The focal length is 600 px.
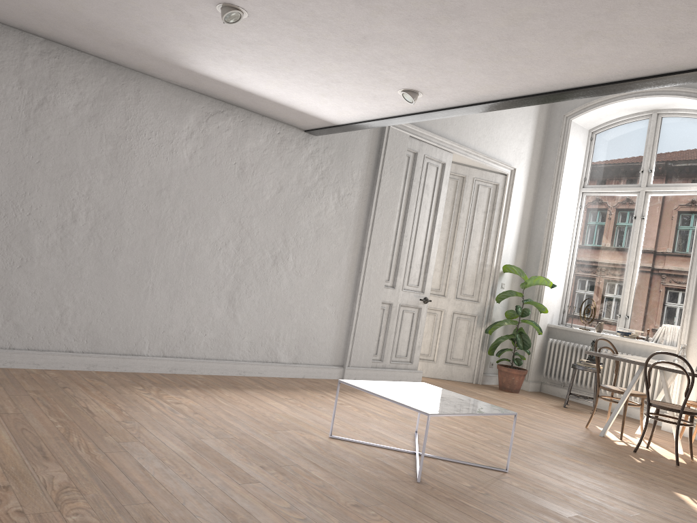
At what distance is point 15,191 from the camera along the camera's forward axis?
4462 mm

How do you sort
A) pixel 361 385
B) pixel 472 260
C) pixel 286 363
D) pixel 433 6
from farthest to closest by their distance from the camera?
pixel 472 260, pixel 286 363, pixel 361 385, pixel 433 6

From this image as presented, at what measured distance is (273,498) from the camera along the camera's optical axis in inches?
111

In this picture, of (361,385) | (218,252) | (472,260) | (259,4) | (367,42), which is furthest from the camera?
(472,260)

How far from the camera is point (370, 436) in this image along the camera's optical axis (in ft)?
14.0

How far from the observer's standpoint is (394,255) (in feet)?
22.8

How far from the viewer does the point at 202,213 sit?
5.39m

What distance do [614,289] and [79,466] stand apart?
23.1 ft

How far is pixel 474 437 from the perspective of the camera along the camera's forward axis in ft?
15.8

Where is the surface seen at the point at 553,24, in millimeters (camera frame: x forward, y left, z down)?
(2951, -1000, -1182)

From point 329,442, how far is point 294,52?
2546 millimetres

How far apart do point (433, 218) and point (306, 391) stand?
2860 mm

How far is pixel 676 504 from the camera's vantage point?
385 centimetres

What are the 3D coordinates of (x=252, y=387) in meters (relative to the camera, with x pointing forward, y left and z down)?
(5.29, 0.84, 1.06)

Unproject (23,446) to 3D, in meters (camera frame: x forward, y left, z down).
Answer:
(2.95, 1.59, 0.88)

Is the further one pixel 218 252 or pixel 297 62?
pixel 218 252

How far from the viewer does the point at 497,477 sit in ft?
12.4

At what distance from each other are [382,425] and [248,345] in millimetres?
1731

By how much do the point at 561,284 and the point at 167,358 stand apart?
18.3 ft

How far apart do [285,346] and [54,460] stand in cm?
333

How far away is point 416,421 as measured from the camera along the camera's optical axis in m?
4.61

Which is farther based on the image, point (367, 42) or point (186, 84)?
point (186, 84)
